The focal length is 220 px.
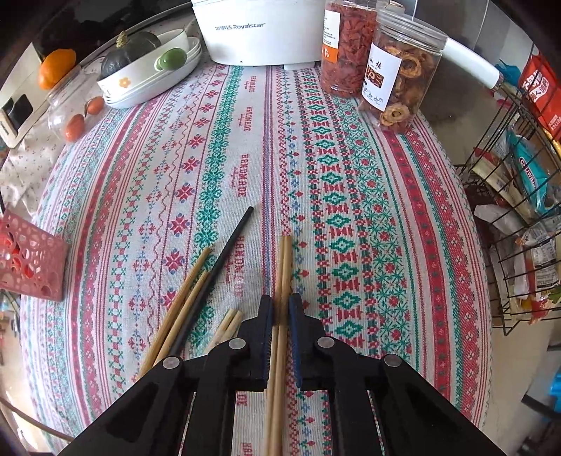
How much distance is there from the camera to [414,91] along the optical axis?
11.7 cm

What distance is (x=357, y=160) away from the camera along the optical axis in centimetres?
15.9

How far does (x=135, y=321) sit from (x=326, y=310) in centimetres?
13.6

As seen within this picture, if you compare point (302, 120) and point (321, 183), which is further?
point (302, 120)

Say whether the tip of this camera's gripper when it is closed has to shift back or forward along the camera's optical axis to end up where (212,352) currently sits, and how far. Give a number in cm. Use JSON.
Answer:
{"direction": "back", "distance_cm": 5.8}

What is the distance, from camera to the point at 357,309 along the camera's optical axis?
0.403 ft

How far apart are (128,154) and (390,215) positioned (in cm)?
26.4

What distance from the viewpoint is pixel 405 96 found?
12.5 centimetres

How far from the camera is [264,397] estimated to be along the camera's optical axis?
0.352 ft

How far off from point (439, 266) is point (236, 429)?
0.583 ft

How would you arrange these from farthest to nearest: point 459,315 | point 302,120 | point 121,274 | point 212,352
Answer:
point 302,120
point 121,274
point 459,315
point 212,352

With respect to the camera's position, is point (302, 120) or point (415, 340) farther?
point (302, 120)

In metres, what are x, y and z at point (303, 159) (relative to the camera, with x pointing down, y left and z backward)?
(-0.069, -0.017, -0.160)

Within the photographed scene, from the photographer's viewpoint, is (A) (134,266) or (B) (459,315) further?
(A) (134,266)

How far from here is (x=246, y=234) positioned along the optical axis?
0.469ft

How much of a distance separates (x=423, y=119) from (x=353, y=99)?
8.6 centimetres

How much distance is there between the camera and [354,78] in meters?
0.157

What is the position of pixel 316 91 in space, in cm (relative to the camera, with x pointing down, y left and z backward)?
(-17.1, -3.8, -19.2)

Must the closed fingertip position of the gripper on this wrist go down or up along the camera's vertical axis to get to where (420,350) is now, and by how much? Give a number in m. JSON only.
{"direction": "down", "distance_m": 0.031}

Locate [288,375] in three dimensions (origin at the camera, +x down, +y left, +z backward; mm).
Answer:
(76, -4, -111)

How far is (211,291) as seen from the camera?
0.131m

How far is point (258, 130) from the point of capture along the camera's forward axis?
173 mm

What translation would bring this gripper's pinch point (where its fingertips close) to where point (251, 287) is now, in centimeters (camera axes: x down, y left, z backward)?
(-1.1, 2.0, -0.2)

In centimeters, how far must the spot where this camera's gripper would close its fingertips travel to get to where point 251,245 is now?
4.4

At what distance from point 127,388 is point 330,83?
339mm

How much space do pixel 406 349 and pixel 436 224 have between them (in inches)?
3.74

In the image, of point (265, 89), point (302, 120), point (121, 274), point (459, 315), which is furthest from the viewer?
point (265, 89)
